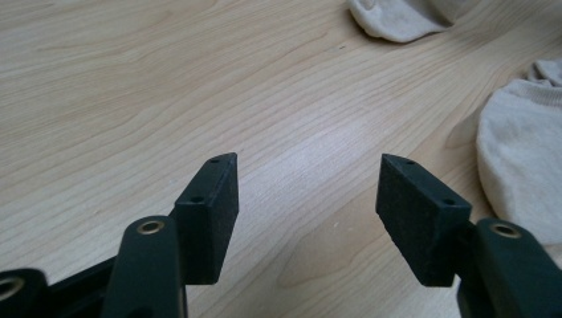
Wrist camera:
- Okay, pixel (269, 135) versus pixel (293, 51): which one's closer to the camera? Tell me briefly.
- Pixel (269, 135) is in front.
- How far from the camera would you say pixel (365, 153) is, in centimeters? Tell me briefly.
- Approximately 17.1 centimeters.
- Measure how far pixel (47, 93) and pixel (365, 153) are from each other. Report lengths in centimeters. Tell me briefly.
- It comes to 20.3 centimeters.
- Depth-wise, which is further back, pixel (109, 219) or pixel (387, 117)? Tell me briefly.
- That's pixel (387, 117).
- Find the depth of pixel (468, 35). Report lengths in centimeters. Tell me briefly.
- Its depth is about 24.5 centimeters.
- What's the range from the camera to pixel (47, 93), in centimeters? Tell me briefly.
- That's 18.2 centimeters.
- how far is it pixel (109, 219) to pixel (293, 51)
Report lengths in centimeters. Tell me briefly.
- They're about 16.7 centimeters apart.
